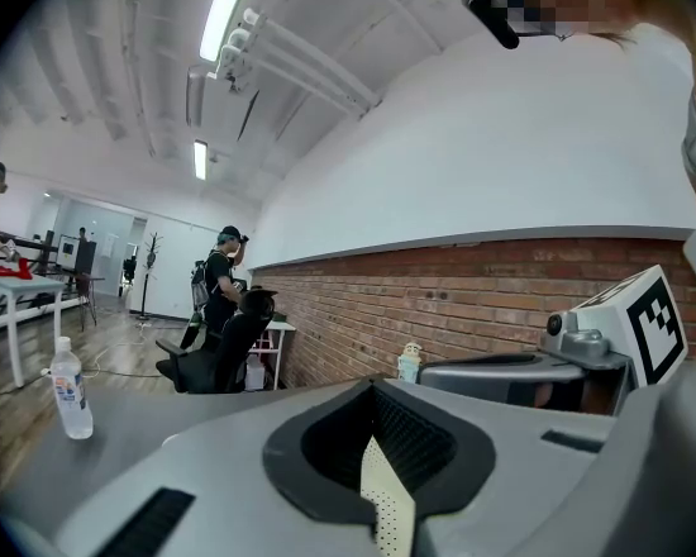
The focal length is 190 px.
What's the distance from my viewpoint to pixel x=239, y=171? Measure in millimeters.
3315 millimeters, roughly.
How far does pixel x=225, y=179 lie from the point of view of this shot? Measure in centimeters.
364.1 centimeters from the camera.
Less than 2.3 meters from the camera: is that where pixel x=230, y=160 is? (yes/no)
No
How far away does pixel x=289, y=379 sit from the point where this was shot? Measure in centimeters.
It's about 182.3 centimeters away.
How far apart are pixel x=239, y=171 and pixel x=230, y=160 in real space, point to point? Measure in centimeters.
Approximately 34.6 centimeters.
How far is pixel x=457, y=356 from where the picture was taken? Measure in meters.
It's about 0.675 meters away.
